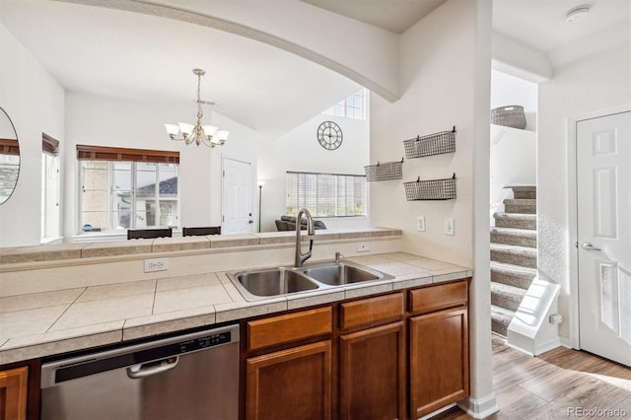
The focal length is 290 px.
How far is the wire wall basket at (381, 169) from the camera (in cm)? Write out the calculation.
Endpoints: (365, 175), (402, 168)
True span ≈ 31.4 cm
Apparent span = √((402 - 365)² + (175 - 168)²) = 38 px
Depth = focal length · true span / apparent span = 290 · 31.4 / 38 = 239.6 cm
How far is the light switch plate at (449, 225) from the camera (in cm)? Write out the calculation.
Endpoints: (450, 217), (450, 235)
True span ≈ 11.9 cm
Apparent span = 235 - 217 = 18 px
Depth = focal length · true span / apparent span = 290 · 11.9 / 18 = 191.7 cm
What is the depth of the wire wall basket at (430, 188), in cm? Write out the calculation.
Endpoints: (405, 192), (456, 186)
True span ≈ 35.4 cm
Apparent span = √((456 - 405)² + (192 - 186)²) = 51 px
Depth = focal length · true span / apparent span = 290 · 35.4 / 51 = 201.3 cm
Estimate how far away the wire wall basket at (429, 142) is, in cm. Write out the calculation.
Endpoints: (403, 147), (455, 139)
True span ≈ 36.0 cm
Apparent span = √((455 - 403)² + (147 - 139)²) = 53 px
Depth = focal length · true span / apparent span = 290 · 36.0 / 53 = 197.0 cm
